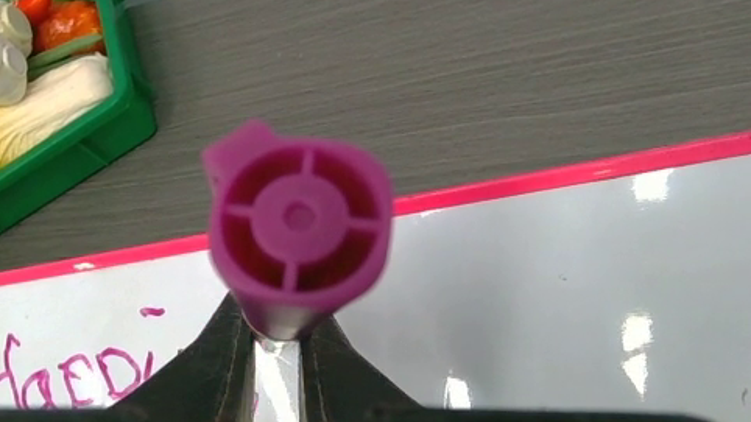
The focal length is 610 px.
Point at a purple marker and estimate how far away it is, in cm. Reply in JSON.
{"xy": [303, 211], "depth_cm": 5.4}
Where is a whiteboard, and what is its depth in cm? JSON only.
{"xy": [617, 284], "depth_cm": 16.8}
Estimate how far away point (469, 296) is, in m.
0.18
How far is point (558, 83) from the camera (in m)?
0.38
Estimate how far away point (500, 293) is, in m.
0.18
